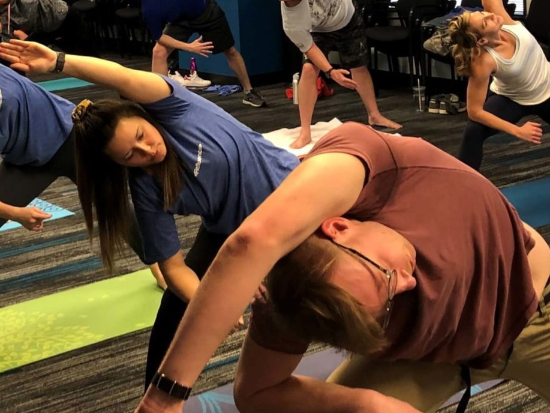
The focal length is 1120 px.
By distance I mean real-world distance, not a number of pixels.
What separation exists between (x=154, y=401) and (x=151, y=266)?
2.91m

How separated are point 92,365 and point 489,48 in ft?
7.54

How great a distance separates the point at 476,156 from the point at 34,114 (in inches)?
90.4

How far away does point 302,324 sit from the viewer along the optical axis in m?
1.44

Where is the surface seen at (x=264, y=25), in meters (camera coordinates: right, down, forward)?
(-0.08, -1.52, 9.34)

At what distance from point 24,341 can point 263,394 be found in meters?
2.43

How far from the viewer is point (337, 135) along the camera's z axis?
1.58m

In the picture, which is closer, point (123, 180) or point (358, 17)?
point (123, 180)

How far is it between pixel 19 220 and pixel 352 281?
231cm

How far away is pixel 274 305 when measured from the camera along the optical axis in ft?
4.81

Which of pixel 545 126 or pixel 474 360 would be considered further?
pixel 545 126

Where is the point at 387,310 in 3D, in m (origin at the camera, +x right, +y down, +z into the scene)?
(0.15, 0.14, 1.48)

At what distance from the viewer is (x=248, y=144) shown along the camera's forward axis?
9.07ft

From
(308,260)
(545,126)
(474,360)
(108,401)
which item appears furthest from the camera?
(545,126)

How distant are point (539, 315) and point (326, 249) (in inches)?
25.2

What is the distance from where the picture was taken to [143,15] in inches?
322

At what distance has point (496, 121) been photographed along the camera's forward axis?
16.1 ft

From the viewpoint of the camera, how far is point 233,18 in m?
9.23

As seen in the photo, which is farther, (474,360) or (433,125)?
(433,125)

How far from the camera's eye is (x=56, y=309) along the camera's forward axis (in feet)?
14.0

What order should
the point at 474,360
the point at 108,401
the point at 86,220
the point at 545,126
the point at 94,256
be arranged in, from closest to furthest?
1. the point at 474,360
2. the point at 86,220
3. the point at 108,401
4. the point at 94,256
5. the point at 545,126

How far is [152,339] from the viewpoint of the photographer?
2986mm

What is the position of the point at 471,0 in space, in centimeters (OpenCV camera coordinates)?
(139, -145, 786)
